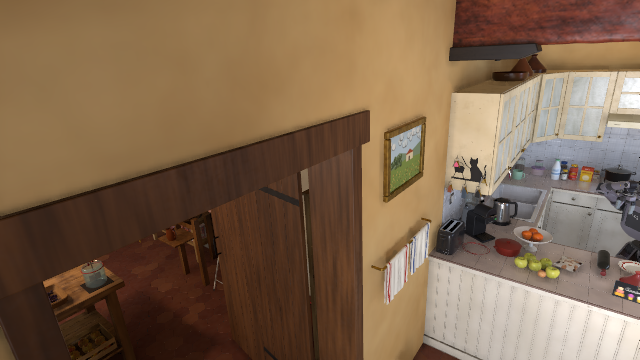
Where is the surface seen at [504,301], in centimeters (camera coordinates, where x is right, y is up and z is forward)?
(134.3, -88.5, 254.7)

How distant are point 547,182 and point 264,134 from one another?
4126 millimetres

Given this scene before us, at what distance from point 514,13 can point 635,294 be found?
190.6cm

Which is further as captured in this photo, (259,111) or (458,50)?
(458,50)

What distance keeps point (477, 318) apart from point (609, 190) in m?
1.50

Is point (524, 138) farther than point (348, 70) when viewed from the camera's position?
Yes

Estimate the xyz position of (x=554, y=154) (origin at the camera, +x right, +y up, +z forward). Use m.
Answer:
(2.974, 0.323, 4.437)

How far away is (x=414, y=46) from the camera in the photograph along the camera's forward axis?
6.389 feet

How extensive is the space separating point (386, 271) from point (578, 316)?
1369 mm

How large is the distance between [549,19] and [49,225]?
8.386ft

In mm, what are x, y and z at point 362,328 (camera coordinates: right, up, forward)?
(242, -847, 1995)

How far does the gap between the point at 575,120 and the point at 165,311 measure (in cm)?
495.7

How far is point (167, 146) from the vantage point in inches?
35.20

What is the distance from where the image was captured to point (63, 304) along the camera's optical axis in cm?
250.6

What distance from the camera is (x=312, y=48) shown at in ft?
4.17

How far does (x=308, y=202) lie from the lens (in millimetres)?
2473

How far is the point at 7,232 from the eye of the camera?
0.65 meters

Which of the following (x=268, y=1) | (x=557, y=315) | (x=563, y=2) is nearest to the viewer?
(x=268, y=1)

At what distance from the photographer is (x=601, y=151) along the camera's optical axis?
13.579 feet

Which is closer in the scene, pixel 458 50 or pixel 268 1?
pixel 268 1

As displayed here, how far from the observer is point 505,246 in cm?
272.3

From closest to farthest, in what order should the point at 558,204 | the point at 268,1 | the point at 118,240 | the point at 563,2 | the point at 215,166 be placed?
the point at 118,240 → the point at 215,166 → the point at 268,1 → the point at 563,2 → the point at 558,204

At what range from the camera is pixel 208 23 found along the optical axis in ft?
3.04
